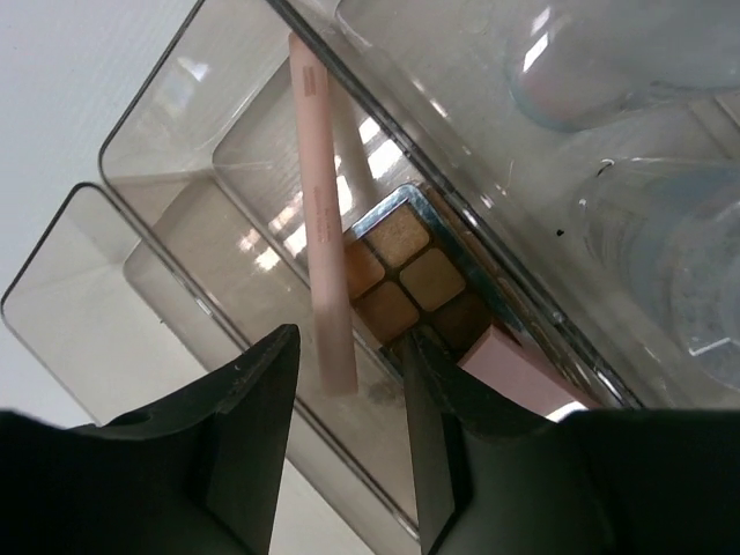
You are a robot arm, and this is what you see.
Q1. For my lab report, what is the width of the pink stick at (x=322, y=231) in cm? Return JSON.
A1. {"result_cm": 1.1}

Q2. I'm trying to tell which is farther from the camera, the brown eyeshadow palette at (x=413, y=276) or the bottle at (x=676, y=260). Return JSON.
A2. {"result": "brown eyeshadow palette"}

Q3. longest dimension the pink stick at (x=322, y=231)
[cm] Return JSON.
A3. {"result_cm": 11.7}

